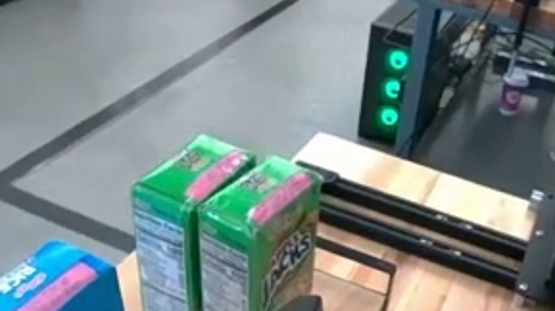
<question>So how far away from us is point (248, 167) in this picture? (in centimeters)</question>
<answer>41.1</answer>
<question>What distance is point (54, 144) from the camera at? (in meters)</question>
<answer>2.454</answer>
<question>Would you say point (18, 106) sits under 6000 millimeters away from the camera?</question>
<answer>Yes.</answer>
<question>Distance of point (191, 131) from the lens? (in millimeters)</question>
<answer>2558</answer>
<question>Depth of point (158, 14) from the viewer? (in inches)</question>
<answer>135.6</answer>
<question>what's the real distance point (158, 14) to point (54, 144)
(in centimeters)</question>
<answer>121.8</answer>
